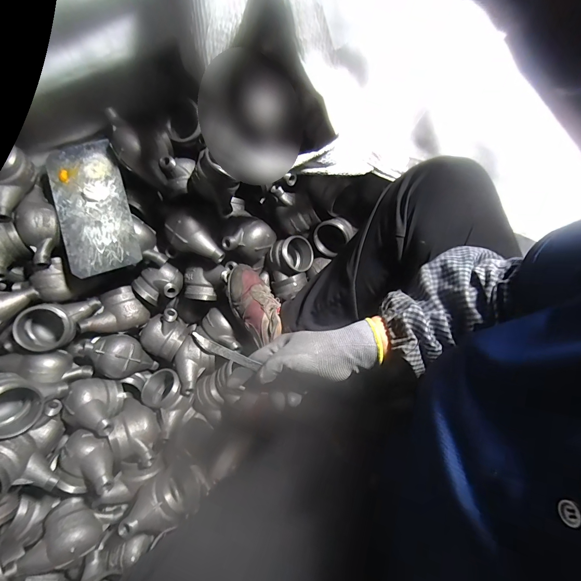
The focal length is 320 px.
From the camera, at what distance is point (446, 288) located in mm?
352

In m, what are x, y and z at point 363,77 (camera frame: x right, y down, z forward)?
(0.117, -0.340, 0.518)

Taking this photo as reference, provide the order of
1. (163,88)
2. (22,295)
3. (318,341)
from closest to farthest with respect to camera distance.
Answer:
(318,341) → (22,295) → (163,88)

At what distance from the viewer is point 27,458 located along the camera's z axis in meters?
0.489

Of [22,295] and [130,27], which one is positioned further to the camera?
[22,295]

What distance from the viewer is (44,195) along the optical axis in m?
0.579

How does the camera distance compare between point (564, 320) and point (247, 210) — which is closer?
point (564, 320)

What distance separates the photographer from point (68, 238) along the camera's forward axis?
556mm

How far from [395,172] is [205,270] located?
390mm

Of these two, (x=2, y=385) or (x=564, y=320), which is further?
(x=2, y=385)

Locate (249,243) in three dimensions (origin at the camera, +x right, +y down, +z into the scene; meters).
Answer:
(-0.077, -0.088, 0.617)

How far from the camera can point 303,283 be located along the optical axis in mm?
675

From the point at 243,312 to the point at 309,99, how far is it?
0.368 m

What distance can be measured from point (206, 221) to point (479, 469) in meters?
0.571

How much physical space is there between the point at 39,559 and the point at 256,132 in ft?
2.518

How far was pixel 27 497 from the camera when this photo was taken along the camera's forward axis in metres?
0.545

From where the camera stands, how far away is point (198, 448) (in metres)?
0.618

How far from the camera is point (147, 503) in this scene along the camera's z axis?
510 mm

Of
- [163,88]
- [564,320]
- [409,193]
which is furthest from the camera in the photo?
[163,88]

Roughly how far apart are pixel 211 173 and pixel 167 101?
183 millimetres

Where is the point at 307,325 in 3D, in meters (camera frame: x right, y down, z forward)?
(0.027, 0.056, 0.528)

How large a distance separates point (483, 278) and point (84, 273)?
1.922 ft

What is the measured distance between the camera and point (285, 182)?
2.026 ft
